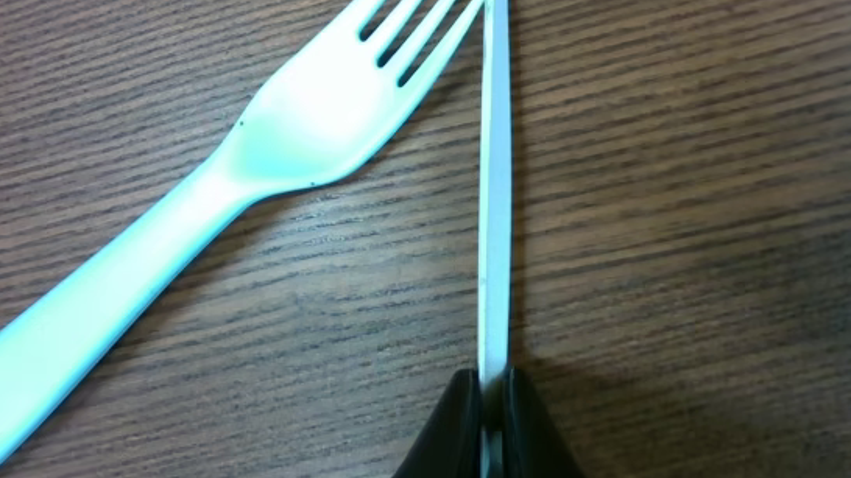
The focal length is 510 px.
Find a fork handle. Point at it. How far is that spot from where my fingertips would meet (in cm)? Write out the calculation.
Where the fingertips would meet: pixel (491, 393), depth ≈ 9.5 cm
Fork handle: pixel (53, 343), depth ≈ 10.4 cm
Forward = object depth − fingertip depth = 10.4 − 9.5 = 0.9 cm
Right of the fingertips ≈ -9.1 cm
Down from the fingertips ≈ -0.7 cm
Distance = √(forward² + right² + down²) = √(0.9² + (-9.1)² + (-0.7)²) = 9.2 cm
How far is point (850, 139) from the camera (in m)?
0.09
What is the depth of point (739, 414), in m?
0.10
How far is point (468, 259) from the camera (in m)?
0.10
